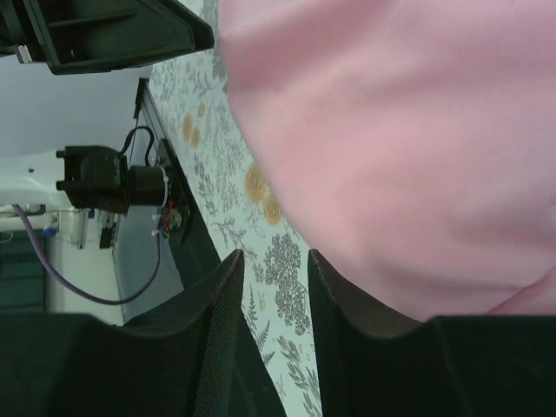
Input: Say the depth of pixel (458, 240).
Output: About 0.145 meters
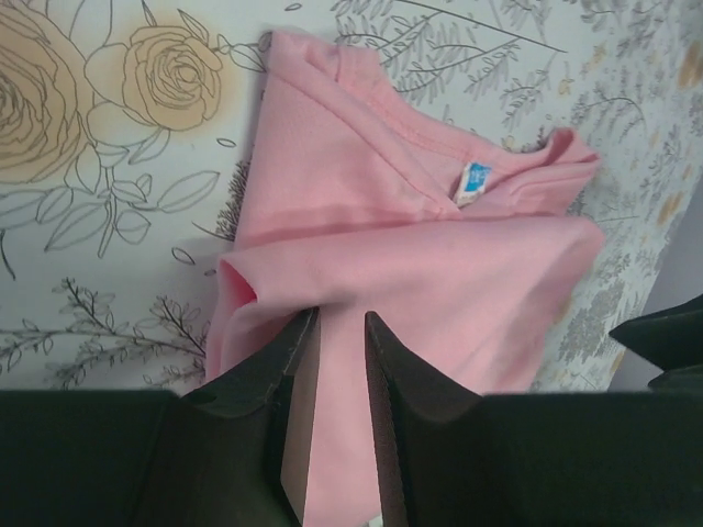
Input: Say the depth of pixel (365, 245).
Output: About 0.166 meters
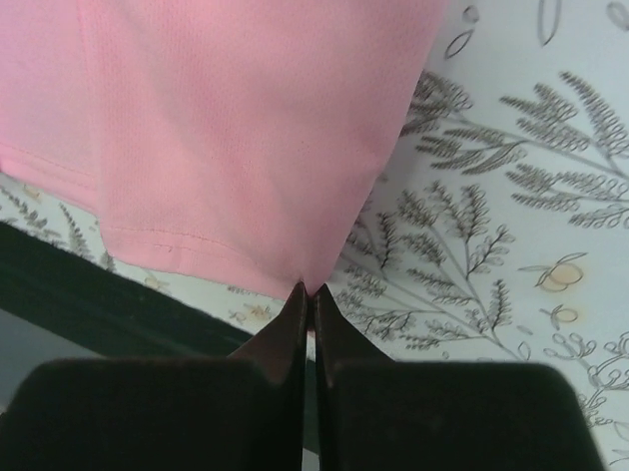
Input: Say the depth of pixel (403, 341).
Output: About 0.175 meters
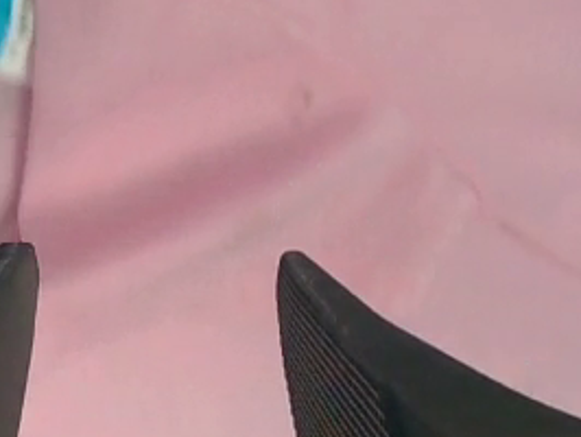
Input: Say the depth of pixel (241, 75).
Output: About 0.245 meters
